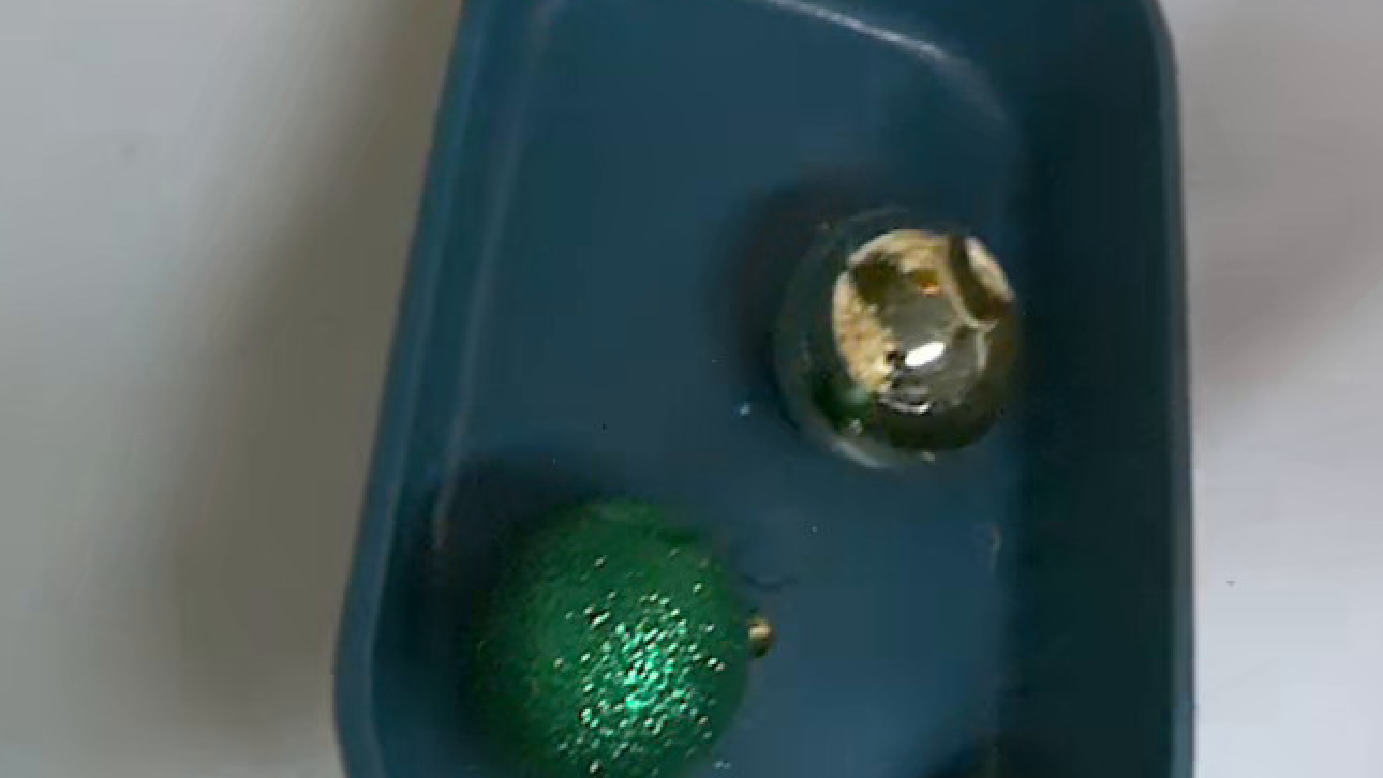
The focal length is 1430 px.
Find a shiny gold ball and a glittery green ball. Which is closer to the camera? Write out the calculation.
Shiny gold ball: at (901, 320), depth: about 31.6 cm
Glittery green ball: at (616, 614), depth: about 26.5 cm
Depths: 26.5 < 31.6
Closer: glittery green ball
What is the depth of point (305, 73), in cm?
33.1
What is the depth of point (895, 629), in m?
0.337
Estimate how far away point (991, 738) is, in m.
0.334
